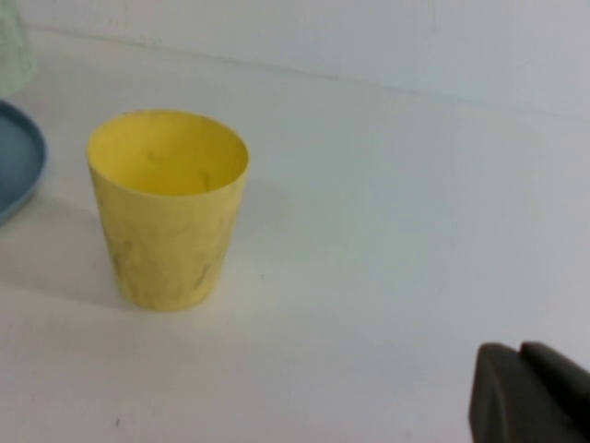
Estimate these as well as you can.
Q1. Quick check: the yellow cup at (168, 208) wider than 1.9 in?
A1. yes

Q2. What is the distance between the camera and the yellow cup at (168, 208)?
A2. Looks like 0.246 m.

